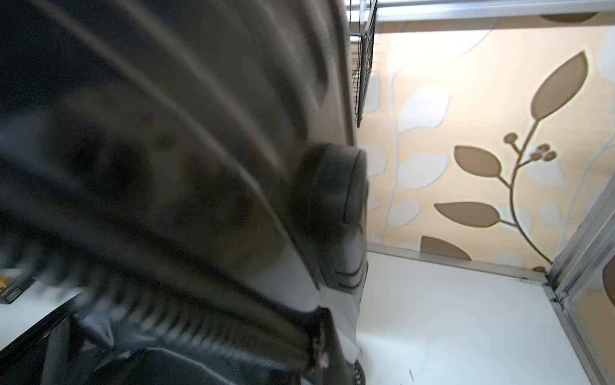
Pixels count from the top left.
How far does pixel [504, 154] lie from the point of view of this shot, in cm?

41 centimetres

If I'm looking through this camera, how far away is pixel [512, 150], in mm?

403 millimetres

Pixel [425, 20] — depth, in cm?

34 centimetres

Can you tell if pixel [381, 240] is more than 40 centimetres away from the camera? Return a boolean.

true

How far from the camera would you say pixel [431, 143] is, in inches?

17 inches

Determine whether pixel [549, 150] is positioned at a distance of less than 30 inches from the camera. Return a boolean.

true

